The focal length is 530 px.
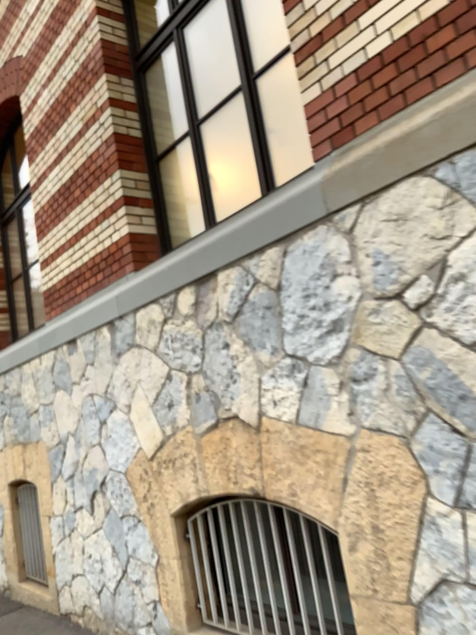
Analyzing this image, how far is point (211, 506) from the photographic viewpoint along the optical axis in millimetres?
3086

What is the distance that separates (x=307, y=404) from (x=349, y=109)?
1.32 meters

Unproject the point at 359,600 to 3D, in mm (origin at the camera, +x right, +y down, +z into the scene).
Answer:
(509, 1201, 2209)

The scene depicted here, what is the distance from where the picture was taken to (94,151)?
13.9ft

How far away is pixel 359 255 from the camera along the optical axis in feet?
7.18

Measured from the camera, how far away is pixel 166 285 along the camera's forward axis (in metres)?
3.29

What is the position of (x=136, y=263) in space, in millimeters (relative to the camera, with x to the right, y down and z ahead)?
(-729, -346, 3861)

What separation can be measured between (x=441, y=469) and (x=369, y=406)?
1.18 feet

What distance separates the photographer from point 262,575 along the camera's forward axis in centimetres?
279

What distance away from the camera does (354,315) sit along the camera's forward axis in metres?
2.21

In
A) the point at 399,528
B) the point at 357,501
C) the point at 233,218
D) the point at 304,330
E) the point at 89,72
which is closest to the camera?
the point at 399,528

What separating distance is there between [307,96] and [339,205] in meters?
0.62

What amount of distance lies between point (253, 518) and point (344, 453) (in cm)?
86

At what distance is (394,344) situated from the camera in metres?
2.07

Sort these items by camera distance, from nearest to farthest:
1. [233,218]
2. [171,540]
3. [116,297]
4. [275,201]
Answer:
[275,201] → [233,218] → [171,540] → [116,297]

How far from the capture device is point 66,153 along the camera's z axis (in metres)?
4.61

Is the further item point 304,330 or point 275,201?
point 275,201

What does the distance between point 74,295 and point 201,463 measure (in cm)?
220

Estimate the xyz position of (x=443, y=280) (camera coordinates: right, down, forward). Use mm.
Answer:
(741, -109, 1907)

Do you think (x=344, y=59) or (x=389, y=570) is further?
(x=344, y=59)

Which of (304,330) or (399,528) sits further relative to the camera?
(304,330)

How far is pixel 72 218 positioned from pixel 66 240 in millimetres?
208

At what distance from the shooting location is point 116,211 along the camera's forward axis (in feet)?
13.3
